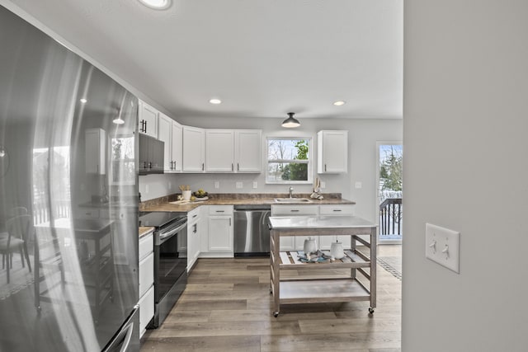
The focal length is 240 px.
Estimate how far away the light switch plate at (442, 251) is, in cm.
69.3
